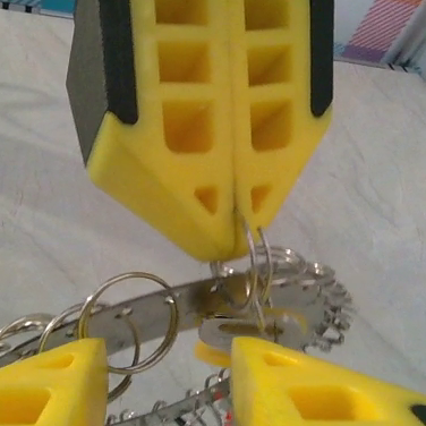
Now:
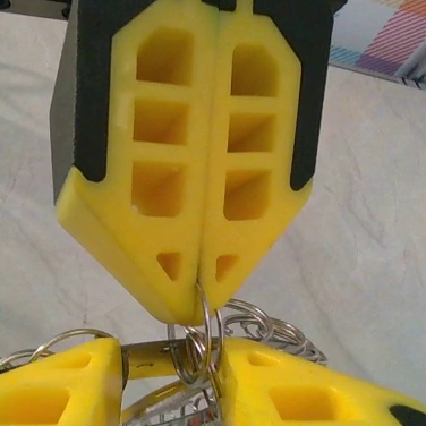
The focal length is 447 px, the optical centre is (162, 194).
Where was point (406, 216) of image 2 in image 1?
[414, 195]
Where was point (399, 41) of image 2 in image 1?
[381, 28]
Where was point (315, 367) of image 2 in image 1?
on the gripper
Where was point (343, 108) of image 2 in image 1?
[337, 96]
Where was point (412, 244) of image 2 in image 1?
[424, 221]
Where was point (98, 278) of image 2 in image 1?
[117, 282]
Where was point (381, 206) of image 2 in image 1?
[388, 187]
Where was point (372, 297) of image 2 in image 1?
[392, 276]
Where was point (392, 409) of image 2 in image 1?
on the gripper
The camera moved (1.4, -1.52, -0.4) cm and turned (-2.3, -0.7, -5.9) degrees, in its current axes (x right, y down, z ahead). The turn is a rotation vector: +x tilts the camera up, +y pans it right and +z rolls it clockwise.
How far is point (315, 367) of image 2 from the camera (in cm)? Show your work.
In image 1: it moves with the camera, so can't triangulate
Estimated depth ≈ 7.5 cm
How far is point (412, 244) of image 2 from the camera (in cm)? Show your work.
In image 1: (424, 221)
Lens distortion: small
With the camera's turn undone = (424, 221) rotated by (2.3, 0.7, 5.9) degrees = (427, 230)
Parallax in x = 427 - 412 = 15 px
Pixels from centre = 427 - 162 = 265 px
Depth = (focal length * move right - pixels from centre * move ahead) / parallax = (447 * 1.4 - 265 * (-0.4)) / 15 = (625.8 - (-106)) / 15 = 731.8 / 15 = 48.8 cm
